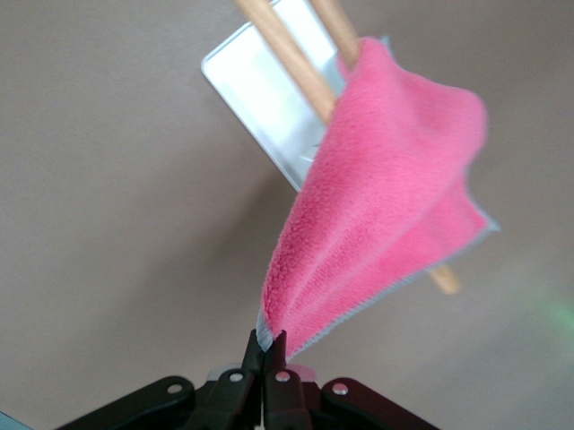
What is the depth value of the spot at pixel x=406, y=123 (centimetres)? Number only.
19.8
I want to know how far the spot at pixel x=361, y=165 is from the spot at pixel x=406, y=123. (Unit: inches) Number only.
1.9
